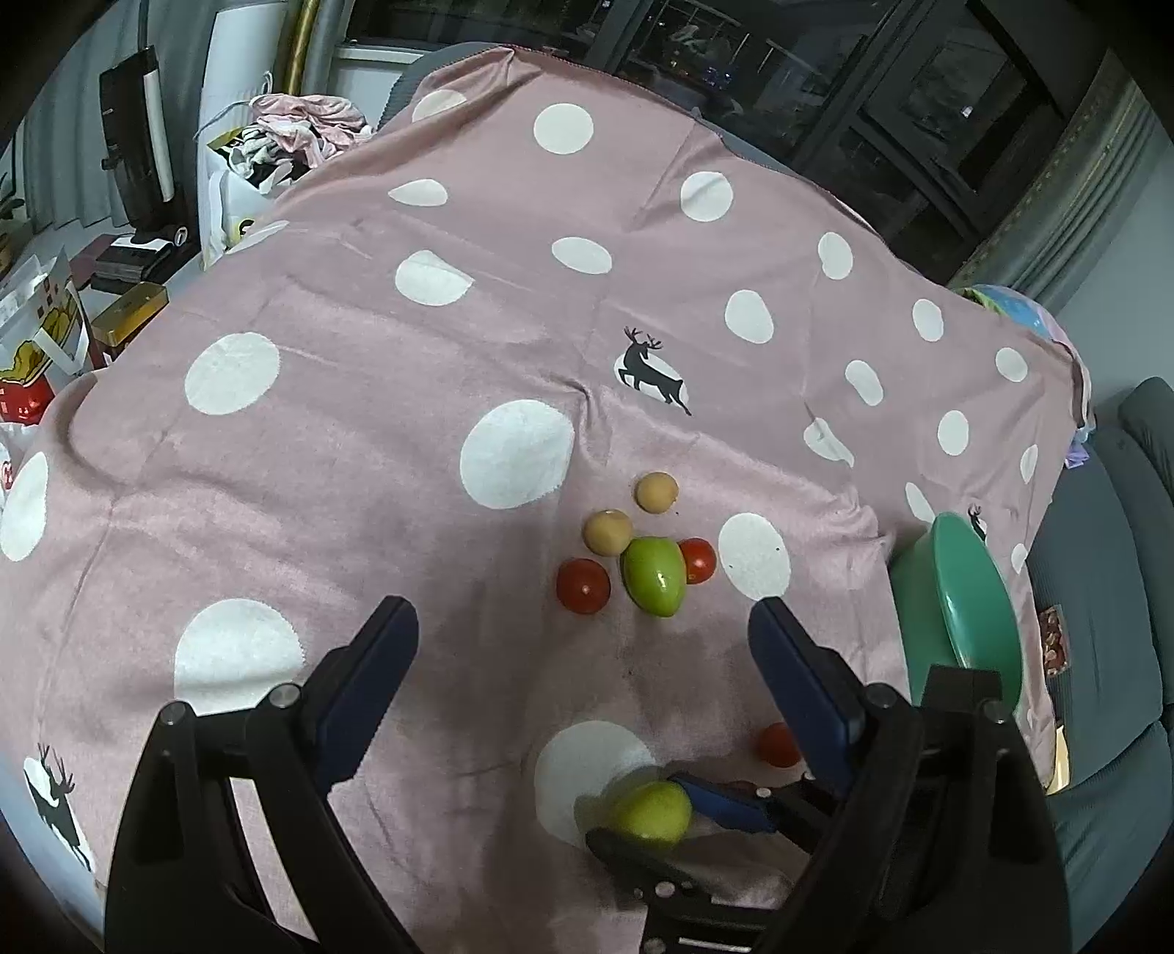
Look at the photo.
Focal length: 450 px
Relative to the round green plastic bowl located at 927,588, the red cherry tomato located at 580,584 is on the left in the image.
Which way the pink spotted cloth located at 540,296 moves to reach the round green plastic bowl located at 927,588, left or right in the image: right.
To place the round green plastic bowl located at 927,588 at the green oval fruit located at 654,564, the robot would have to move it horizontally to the left in the image.
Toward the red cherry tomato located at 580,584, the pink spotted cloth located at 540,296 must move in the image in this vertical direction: down.
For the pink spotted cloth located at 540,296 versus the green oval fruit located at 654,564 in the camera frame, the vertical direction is up.
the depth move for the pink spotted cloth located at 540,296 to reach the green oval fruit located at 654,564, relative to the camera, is closer
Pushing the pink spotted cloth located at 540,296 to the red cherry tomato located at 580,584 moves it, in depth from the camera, closer
